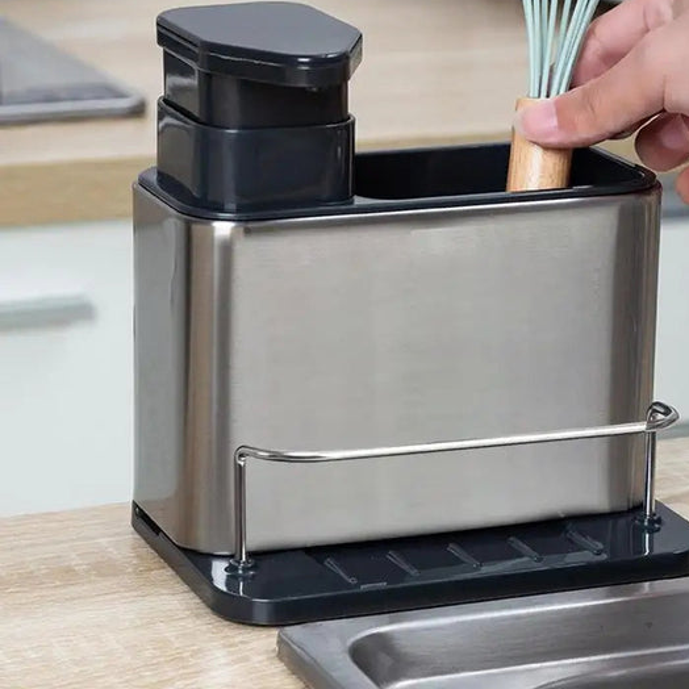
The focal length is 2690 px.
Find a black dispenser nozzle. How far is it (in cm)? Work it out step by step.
Position in the image: (257, 107)
Edges: (246, 4), (264, 209)
Span in the image = sqrt((264 - 246)^2 + (209 - 4)^2) = 206 px
Real span: about 7.5 cm
Depth = focal length * real span / span in the image = 2690 * 7.5 / 206 = 97.9 cm
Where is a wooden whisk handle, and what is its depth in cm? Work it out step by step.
Position in the image: (535, 163)
Edges: (516, 104), (550, 188)
Span in the image = sqrt((550 - 516)^2 + (188 - 104)^2) = 91 px
Real span: about 3.5 cm
Depth = focal length * real span / span in the image = 2690 * 3.5 / 91 = 103.5 cm
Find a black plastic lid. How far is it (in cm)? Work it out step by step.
Position in the image: (264, 41)
Edges: (157, 28), (359, 54)
Span in the image = sqrt((359 - 157)^2 + (54 - 28)^2) = 204 px
Real span: about 7.4 cm
Depth = focal length * real span / span in the image = 2690 * 7.4 / 204 = 97.6 cm
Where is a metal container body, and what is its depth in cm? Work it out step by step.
Position in the image: (391, 363)
Edges: (138, 391), (651, 335)
Span in the image = sqrt((651 - 138)^2 + (391 - 335)^2) = 516 px
Real span: about 19.2 cm
Depth = focal length * real span / span in the image = 2690 * 19.2 / 516 = 100.1 cm
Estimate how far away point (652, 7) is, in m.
1.127
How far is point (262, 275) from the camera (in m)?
0.970
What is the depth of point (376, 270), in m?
0.980
